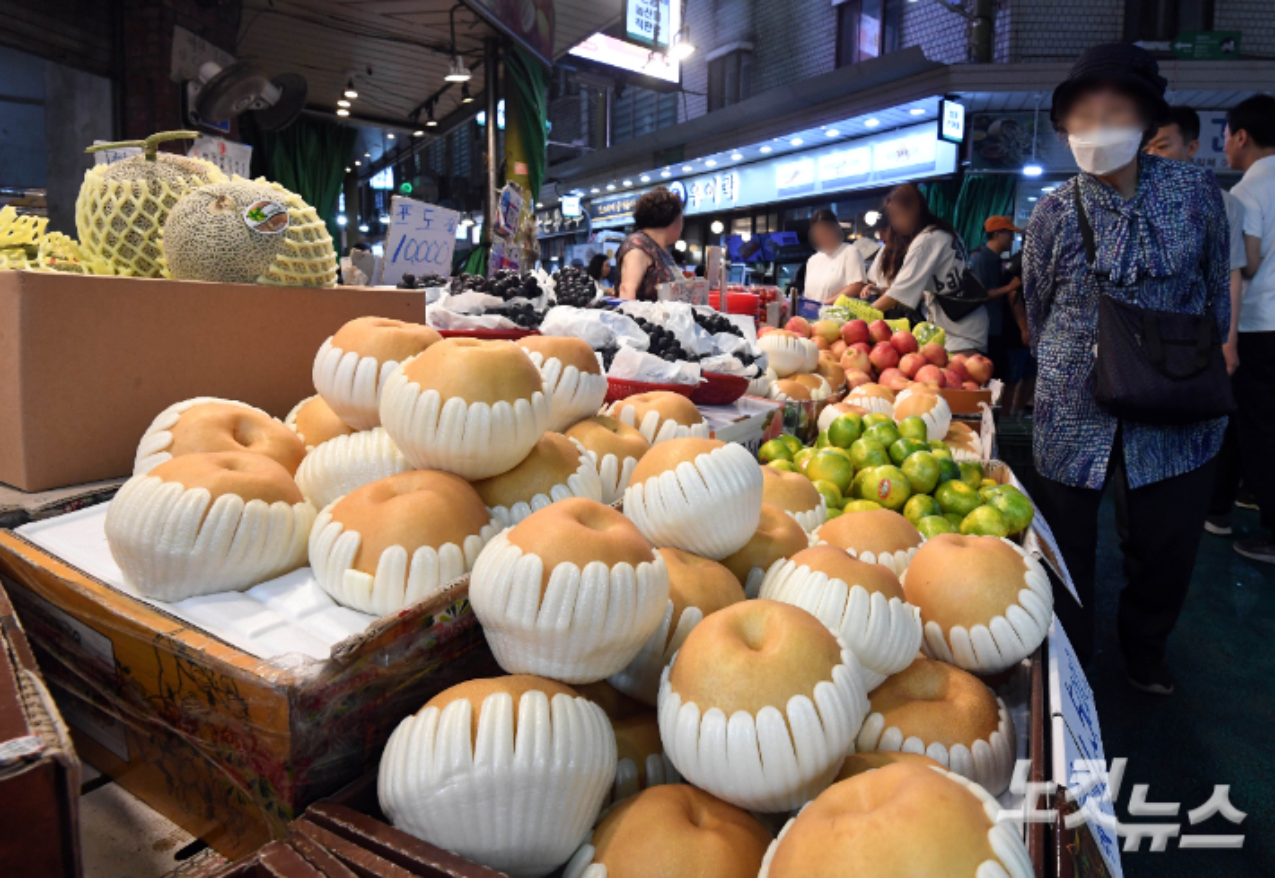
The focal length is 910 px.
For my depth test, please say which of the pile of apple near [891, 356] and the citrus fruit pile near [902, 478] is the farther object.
the pile of apple
